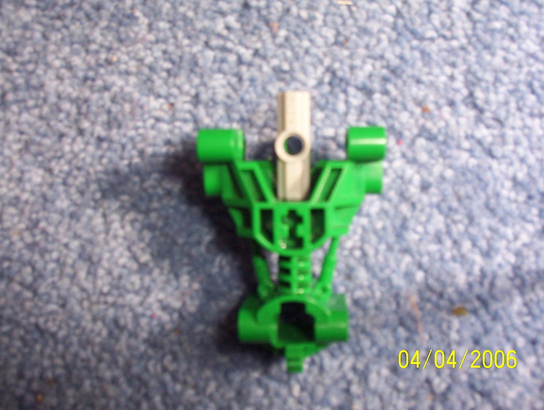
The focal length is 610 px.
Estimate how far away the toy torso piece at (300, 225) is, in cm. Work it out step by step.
Edge pixels: (291, 92), (291, 371)
True size ≈ 6.3 cm
Apparent size = 371 − 92 = 279 px
Depth = focal length × true size ÷ apparent size = 610 × 6.3 ÷ 279 = 13.8 cm
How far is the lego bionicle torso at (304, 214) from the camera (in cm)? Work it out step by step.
Edge pixels: (292, 91), (292, 373)
True size ≈ 6.4 cm
Apparent size = 373 − 91 = 282 px
Depth = focal length × true size ÷ apparent size = 610 × 6.4 ÷ 282 = 13.8 cm
